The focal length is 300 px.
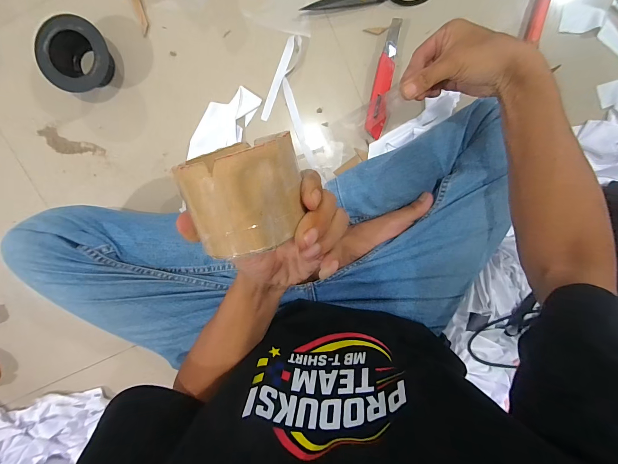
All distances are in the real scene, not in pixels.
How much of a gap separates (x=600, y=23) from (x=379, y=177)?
46.9 cm

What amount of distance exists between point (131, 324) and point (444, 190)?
0.49 metres

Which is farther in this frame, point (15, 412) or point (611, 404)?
point (15, 412)

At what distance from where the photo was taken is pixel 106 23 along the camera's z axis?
0.49m

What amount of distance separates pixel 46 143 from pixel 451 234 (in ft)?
2.29

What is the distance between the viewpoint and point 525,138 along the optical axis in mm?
326

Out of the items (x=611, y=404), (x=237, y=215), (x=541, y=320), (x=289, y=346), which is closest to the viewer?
(x=237, y=215)

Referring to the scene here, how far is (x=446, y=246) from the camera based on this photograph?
435 mm

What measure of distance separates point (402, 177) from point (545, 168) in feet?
0.59

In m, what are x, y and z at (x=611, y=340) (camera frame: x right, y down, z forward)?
(0.254, 0.091, 0.254)

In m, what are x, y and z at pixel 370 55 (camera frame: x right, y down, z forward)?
(0.107, -0.305, 0.511)

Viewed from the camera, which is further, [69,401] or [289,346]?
[69,401]

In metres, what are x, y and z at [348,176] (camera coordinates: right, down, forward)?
(0.064, -0.090, 0.487)

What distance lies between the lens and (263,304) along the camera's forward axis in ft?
1.06

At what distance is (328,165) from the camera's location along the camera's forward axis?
1.798 feet

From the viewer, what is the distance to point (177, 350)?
447 millimetres

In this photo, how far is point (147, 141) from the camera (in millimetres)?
516

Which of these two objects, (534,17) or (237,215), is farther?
(534,17)

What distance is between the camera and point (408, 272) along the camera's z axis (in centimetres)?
43.9

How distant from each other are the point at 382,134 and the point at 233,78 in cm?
27.8

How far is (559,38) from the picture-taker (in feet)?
1.66

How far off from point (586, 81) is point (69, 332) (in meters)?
1.12

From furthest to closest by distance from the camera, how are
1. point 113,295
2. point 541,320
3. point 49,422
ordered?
point 49,422, point 113,295, point 541,320
